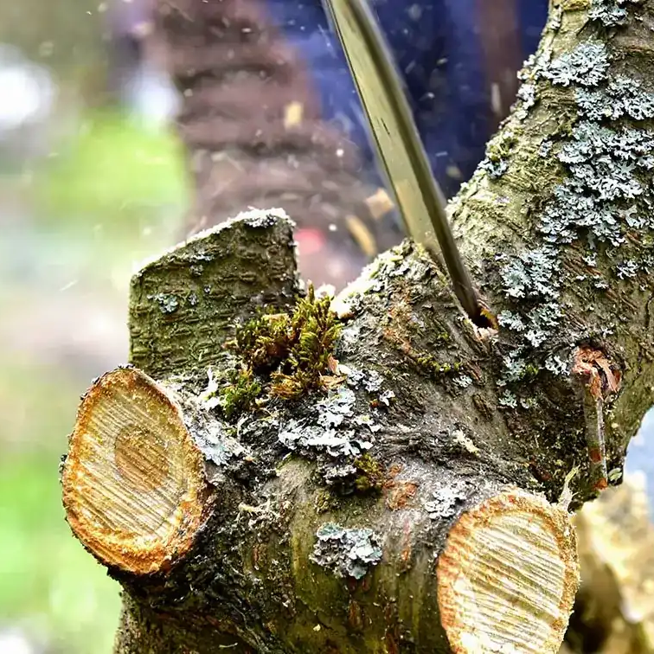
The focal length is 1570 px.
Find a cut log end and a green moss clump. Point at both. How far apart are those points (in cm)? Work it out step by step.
Cut log end: at (132, 475), depth ≈ 51.6 cm
Green moss clump: at (282, 355), depth ≈ 53.3 cm
Offset in the image plane ≈ 6.2 cm
Depth offset = 53.3 - 51.6 = 1.7 cm
Straight-line distance = sqrt(offset in the image plane^2 + depth offset^2) = sqrt(6.2^2 + 1.7^2) = 6.4 cm
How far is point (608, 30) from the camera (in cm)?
54.6
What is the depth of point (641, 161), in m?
0.540
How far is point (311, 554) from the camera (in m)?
0.504
